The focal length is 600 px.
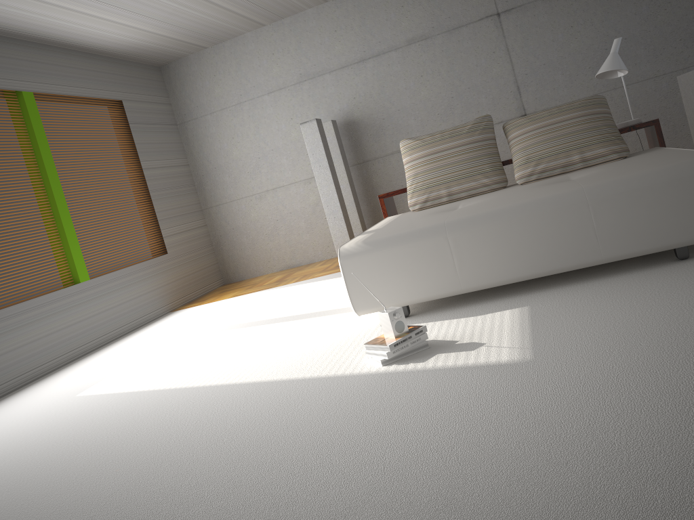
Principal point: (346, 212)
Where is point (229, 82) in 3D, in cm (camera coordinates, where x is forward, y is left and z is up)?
(798, 157, 172)

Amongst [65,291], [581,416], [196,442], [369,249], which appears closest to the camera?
[581,416]

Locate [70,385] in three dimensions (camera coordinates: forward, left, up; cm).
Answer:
(447, 206, -130)

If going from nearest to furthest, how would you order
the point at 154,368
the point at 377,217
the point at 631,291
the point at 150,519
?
the point at 150,519, the point at 631,291, the point at 154,368, the point at 377,217

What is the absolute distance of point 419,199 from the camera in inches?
186

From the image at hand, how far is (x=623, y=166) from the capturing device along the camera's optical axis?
372cm

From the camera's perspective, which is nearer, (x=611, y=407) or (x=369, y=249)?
(x=611, y=407)

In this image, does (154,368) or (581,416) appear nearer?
(581,416)

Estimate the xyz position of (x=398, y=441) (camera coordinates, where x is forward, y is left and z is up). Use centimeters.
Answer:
(201, -17, -77)

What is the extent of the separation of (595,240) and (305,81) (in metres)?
5.18

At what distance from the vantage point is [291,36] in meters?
7.68

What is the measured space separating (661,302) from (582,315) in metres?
0.33

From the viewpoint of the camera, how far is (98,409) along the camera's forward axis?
353 cm

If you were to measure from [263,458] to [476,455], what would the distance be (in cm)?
82

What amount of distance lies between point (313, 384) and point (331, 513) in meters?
1.19

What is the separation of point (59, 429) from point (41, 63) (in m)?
4.16

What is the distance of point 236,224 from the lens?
8211mm

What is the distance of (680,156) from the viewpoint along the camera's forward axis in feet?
11.0

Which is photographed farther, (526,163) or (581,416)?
(526,163)

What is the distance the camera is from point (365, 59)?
745cm

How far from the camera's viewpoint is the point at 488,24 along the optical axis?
7.01 m

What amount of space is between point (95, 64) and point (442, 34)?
13.4 ft

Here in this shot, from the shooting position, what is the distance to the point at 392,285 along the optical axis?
355cm
